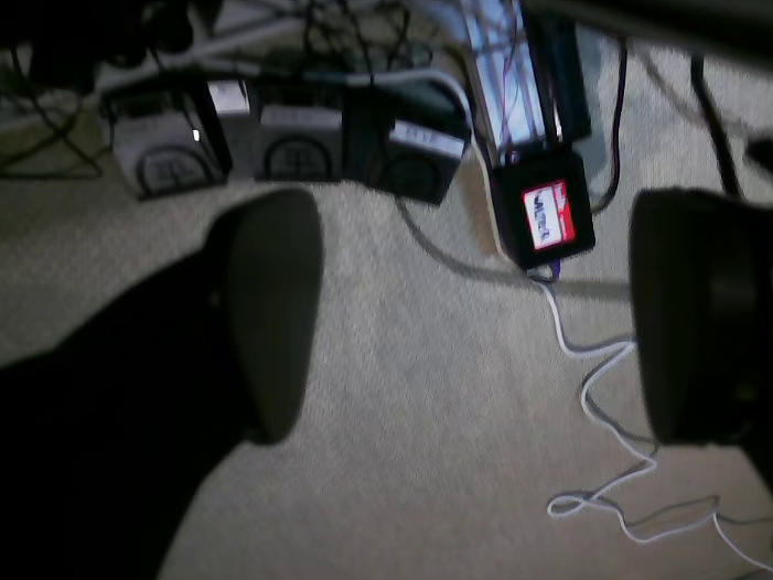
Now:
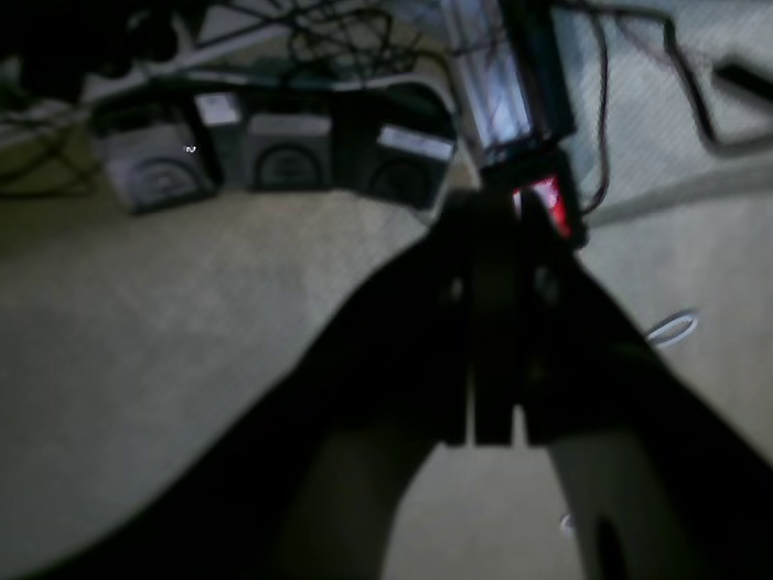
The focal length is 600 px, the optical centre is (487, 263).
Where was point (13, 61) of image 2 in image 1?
[26, 48]
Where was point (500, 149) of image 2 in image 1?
[512, 149]
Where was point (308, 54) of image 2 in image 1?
[323, 46]
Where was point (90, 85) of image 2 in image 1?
[102, 74]
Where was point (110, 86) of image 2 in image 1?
[122, 76]
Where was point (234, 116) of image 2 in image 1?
[245, 104]
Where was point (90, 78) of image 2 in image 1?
[102, 68]
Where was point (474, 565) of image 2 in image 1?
[463, 543]
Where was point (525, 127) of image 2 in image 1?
[539, 129]
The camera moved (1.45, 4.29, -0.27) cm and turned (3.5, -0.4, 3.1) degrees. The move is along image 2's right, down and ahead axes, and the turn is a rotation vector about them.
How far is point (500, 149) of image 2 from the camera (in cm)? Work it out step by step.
Same point in image 1: (512, 149)
Lens distortion: small
Without the rotation = (512, 149) rotated by (-3.5, 0.4, -3.1) degrees = (511, 185)
Parallax in y = 185 − 149 = 36 px
Pixels from centre = 185 − 263 = -78 px
Depth = (focal length × move down − pixels from centre × move ahead) ÷ parallax = (600 × 4.29 − (-78) × (-0.27)) ÷ 36 = (2574 − 21.06) ÷ 36 = 2552.94 ÷ 36 = 70.9 cm
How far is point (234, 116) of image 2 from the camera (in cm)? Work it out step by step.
Same point in image 1: (245, 104)
Lens distortion: small
Without the rotation = (245, 104) rotated by (-3.5, 0.4, -3.1) degrees = (246, 156)
Parallax in y = 156 − 116 = 40 px
Pixels from centre = 156 − 263 = -107 px
Depth = (focal length × move down − pixels from centre × move ahead) ÷ parallax = (600 × 4.29 − (-107) × (-0.27)) ÷ 40 = (2574 − 28.89) ÷ 40 = 2545.11 ÷ 40 = 63.6 cm
